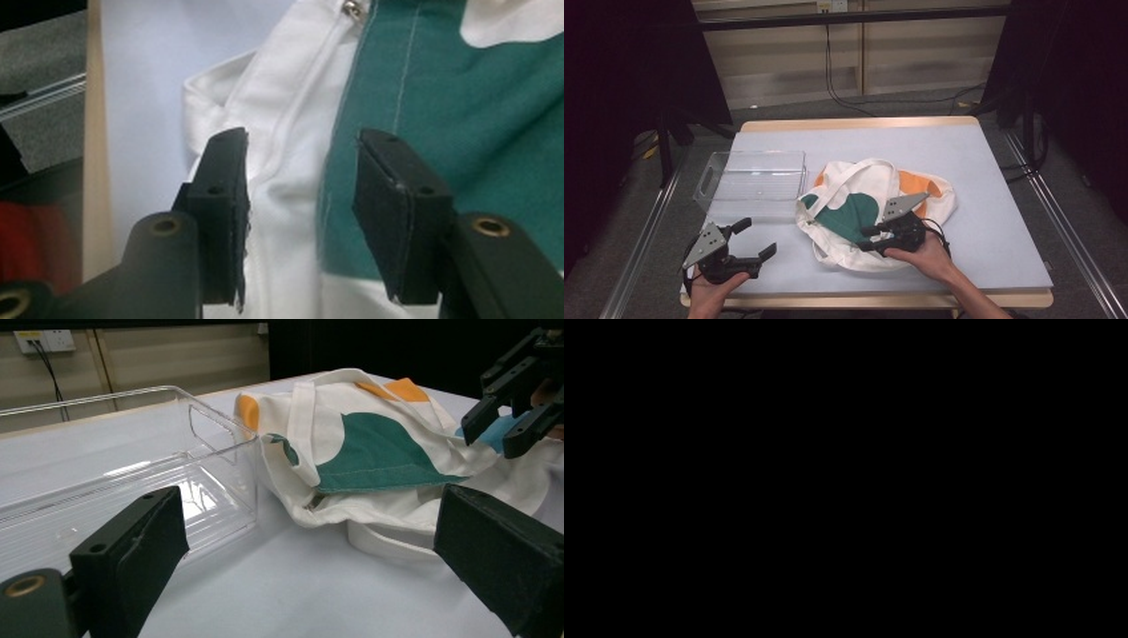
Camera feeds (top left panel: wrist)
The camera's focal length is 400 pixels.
the small metal snap located at [352, 6] distance to camera	0.212 m
the point at [181, 54] depth value	0.259 m
the point at [406, 264] range from camera	0.073 m
the point at [382, 200] depth estimate	0.082 m
farther from lens, the point at [174, 185] or the point at [26, 33]	the point at [26, 33]
depth of the point at [491, 22]	0.182 m
3D distance between the point at [174, 185] and the point at [406, 264]	0.153 m
direct distance the point at [181, 54]–the small metal snap located at [352, 6]	0.115 m
